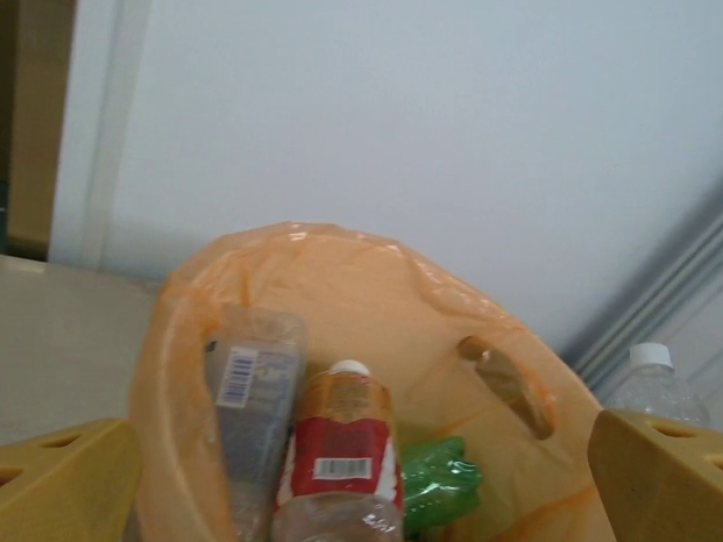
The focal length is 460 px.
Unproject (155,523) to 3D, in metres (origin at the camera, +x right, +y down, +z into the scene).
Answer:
(-0.062, 0.076, 0.134)

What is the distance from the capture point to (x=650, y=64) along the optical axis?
63.6 centimetres

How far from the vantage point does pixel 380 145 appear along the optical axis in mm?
618

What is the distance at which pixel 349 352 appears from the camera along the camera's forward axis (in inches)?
14.58

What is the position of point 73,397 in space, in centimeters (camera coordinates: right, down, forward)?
(-29.1, 12.8, 45.2)

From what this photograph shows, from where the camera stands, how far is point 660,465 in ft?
0.239

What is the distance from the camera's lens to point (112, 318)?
1.805ft

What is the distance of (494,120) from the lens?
2.076 feet

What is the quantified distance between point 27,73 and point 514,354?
0.552m

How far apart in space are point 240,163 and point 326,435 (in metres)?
0.452

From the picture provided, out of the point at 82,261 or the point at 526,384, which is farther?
the point at 82,261

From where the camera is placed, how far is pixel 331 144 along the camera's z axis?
1.974 feet

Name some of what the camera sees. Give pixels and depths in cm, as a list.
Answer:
- red-labelled bottle [339,458]: 20.7 cm
- orange liner [339,241]: 30.9 cm
- green bottle [442,482]: 30.8 cm

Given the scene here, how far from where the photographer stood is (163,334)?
17.6cm

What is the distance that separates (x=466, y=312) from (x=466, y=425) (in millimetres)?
86

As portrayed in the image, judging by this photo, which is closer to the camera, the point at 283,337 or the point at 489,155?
the point at 283,337

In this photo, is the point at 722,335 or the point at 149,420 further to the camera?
the point at 722,335

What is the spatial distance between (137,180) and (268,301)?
14.74 inches
